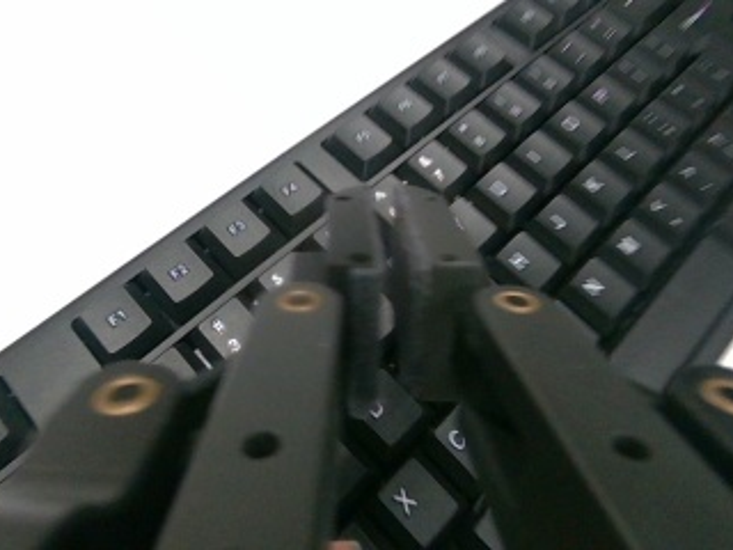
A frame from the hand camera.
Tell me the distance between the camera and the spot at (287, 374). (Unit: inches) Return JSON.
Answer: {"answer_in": 2.3}
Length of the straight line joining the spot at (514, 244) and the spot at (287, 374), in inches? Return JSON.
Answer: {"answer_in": 3.8}
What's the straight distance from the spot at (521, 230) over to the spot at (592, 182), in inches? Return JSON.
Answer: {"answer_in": 1.1}
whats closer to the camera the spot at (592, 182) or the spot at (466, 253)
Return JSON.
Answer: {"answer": "spot at (466, 253)"}
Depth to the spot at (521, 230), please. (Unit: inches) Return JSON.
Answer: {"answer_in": 5.7}
